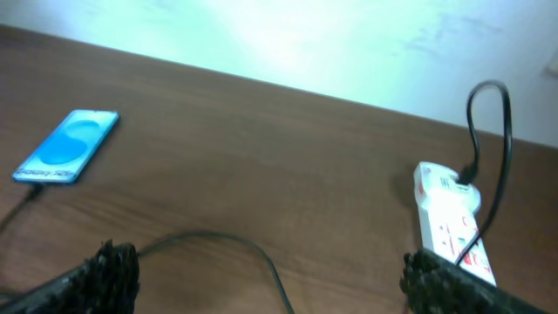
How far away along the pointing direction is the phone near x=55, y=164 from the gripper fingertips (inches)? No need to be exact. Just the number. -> 10
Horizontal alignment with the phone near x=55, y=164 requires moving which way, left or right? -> left
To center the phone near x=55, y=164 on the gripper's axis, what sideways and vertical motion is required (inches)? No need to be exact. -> 12 to the left, 4 down
